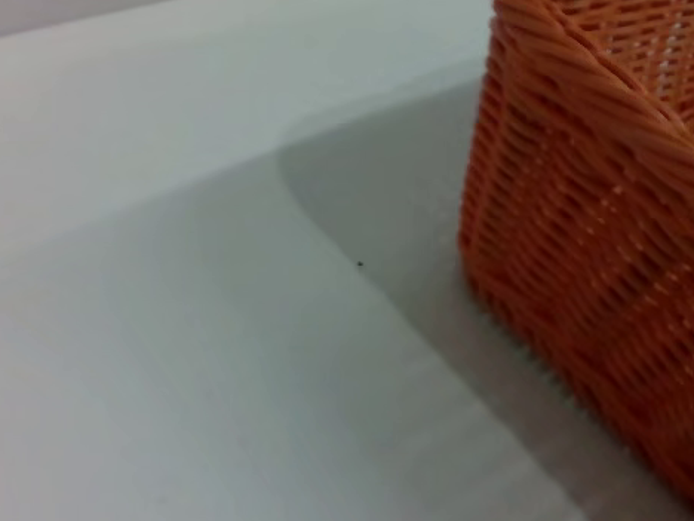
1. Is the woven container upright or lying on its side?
It is upright.
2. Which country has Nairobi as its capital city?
Nairobi is the capital city of Kenya.
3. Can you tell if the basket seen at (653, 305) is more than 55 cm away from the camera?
no
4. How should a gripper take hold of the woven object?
It should grasp the rim gently, so as not to crush or snag the woven strands.
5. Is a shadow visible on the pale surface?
Yes, it is.
